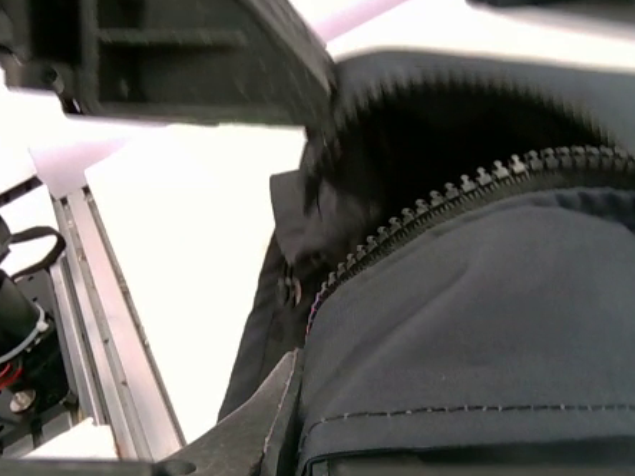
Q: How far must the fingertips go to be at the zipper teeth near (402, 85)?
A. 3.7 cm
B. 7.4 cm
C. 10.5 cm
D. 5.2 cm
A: B. 7.4 cm
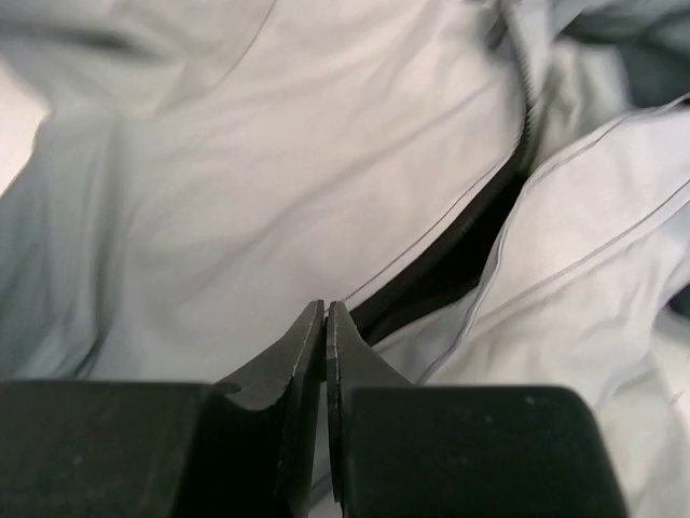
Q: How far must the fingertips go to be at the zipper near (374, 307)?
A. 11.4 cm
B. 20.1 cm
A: A. 11.4 cm
